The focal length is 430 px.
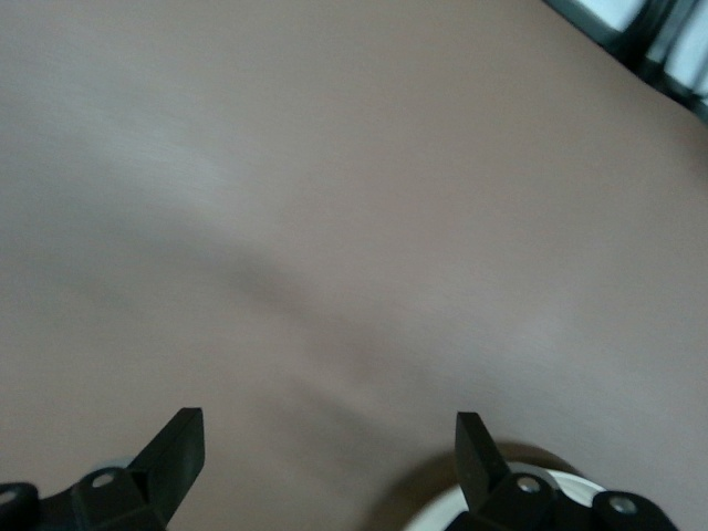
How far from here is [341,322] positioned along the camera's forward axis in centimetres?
27.2

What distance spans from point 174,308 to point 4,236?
0.343ft

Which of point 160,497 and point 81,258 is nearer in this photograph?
point 160,497

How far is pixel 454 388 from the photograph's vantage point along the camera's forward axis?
0.923ft

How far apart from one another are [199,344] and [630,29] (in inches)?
13.39

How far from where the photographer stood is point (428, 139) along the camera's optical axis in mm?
273

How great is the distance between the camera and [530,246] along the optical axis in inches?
11.15

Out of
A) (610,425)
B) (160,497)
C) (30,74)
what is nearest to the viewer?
(160,497)

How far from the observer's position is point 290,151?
264 mm

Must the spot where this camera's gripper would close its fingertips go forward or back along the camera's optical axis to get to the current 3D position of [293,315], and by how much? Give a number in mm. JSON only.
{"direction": "forward", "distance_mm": 104}

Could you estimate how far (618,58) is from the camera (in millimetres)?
282

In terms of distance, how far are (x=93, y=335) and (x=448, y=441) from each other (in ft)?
0.764

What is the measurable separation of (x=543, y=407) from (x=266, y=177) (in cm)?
23.7

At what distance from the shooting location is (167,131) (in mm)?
256

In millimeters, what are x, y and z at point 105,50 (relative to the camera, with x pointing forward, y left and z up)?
(250, 148, 130)

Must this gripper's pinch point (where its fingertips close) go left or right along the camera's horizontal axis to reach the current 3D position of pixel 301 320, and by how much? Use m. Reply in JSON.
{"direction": "left", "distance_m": 0.025}

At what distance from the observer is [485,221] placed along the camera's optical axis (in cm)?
27.9

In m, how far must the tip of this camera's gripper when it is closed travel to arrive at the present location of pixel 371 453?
0.127

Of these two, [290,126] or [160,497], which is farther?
[290,126]

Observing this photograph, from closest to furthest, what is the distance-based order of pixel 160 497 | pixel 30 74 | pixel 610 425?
pixel 160 497
pixel 30 74
pixel 610 425

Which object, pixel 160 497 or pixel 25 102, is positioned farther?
pixel 25 102

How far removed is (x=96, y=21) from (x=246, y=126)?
10.4cm

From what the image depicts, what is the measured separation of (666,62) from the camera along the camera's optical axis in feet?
0.911

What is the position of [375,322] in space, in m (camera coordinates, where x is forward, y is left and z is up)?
(0.274, -0.011, -0.033)

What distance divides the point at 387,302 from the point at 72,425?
0.206m

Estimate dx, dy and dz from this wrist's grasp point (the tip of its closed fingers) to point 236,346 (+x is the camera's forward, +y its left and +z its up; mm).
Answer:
(101, 65, 15)

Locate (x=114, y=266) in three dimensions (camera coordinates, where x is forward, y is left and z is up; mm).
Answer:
(256, 146, 3)
